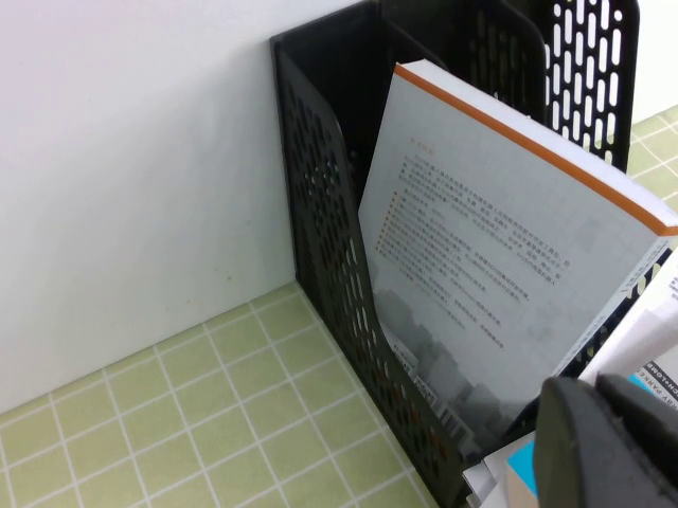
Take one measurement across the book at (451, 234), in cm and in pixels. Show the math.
Actual size ≈ 19.6 cm
Edges: (370, 166), (582, 344)
Apparent size = sqrt((582 - 370)^2 + (344 - 166)^2) = 277 px
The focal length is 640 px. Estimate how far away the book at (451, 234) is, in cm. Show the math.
Depth = focal length * actual size / apparent size = 640 * 19.6 / 277 = 45.3 cm
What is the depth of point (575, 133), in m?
0.554
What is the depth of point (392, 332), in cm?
55.2
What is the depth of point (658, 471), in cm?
8.1
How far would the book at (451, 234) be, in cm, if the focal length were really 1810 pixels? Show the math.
Depth = focal length * actual size / apparent size = 1810 * 19.6 / 277 = 128.1 cm
